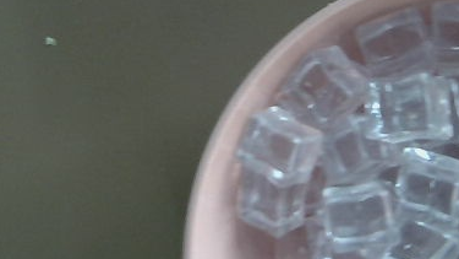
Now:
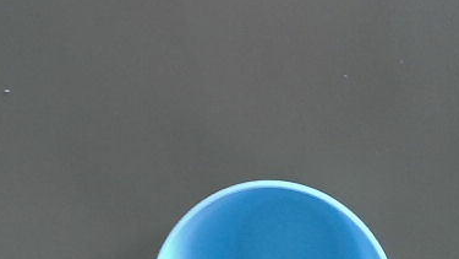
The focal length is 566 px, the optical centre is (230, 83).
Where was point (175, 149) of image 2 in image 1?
out of view
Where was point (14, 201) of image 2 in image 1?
out of view
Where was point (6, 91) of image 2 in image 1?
out of view
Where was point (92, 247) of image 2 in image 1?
out of view
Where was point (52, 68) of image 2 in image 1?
out of view
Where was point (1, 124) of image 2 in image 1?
out of view
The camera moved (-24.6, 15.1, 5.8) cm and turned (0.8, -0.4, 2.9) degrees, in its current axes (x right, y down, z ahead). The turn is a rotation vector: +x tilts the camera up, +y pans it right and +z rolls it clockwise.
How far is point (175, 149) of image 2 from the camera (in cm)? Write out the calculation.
Same point in image 1: out of view, so can't triangulate
Estimated depth ≈ 26.5 cm
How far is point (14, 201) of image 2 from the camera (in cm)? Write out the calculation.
Same point in image 1: out of view, so can't triangulate
Estimated depth ≈ 27.6 cm
